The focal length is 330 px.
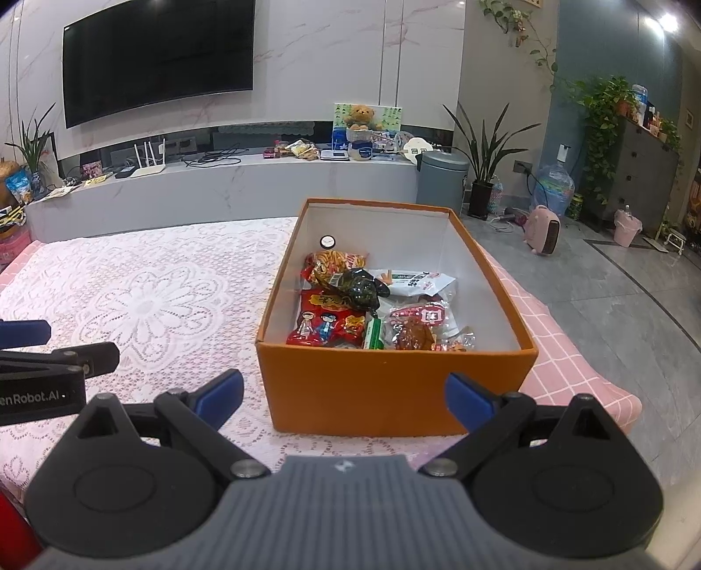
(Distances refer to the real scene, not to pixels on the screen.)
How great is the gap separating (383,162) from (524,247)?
33.83 inches

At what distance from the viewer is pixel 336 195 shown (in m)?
1.62

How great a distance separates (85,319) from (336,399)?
1.323 ft

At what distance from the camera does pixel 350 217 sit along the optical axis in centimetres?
45.4

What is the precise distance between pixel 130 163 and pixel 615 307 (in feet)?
8.67

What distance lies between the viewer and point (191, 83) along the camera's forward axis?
126.9 centimetres

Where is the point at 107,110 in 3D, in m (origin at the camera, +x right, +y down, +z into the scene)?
(-1.301, -1.005, 1.215)

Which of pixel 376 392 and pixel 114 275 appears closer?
pixel 376 392

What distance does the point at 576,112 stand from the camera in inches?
64.18

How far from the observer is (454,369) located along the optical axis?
8.83 inches

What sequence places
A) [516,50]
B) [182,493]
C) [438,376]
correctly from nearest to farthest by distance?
[182,493] → [438,376] → [516,50]

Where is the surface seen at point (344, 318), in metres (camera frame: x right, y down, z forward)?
(-0.002, 0.025, 0.362)

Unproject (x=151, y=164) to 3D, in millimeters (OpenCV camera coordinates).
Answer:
(-1078, -729, 1489)

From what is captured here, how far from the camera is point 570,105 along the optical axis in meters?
1.60

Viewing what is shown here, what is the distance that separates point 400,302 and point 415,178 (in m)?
1.38

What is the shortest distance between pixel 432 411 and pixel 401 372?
2.35 inches

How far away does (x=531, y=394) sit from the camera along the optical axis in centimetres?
31.4

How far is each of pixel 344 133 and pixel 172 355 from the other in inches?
63.68

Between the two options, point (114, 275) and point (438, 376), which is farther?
point (114, 275)

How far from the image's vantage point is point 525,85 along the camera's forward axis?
154.0cm

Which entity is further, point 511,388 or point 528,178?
point 528,178

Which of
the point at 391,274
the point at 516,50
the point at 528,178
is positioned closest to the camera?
the point at 391,274

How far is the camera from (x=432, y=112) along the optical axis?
1.64m
